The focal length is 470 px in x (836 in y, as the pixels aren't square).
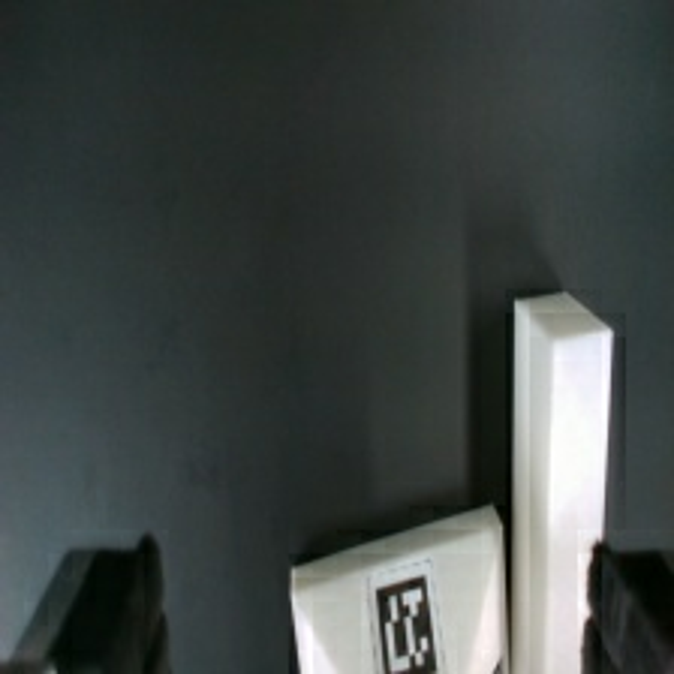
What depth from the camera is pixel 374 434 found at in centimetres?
19.1

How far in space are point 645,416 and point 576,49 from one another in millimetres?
92

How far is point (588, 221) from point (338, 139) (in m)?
0.098

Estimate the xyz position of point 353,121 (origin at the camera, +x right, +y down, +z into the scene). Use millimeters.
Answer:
(4, -43, 172)

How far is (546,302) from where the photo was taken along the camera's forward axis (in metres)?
0.181

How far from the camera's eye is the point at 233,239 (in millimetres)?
175

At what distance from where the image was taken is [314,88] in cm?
16.9

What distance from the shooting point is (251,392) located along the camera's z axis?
0.185m

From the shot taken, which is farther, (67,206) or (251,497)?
(251,497)

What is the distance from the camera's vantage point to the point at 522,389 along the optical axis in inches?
7.20

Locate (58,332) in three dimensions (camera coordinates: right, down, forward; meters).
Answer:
(-0.105, 0.000, 0.176)

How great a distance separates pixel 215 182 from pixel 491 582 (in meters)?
0.140

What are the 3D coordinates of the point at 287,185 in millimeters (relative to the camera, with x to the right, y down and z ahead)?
(-20, -30, 173)

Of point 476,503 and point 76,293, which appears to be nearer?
point 76,293

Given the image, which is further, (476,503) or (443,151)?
(476,503)

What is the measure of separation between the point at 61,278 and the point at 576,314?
0.185m

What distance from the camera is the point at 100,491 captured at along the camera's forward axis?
0.613 feet

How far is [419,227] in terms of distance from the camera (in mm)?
179

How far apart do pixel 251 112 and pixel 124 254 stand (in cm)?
5.5

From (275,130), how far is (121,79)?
0.053m

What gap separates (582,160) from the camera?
0.180 m
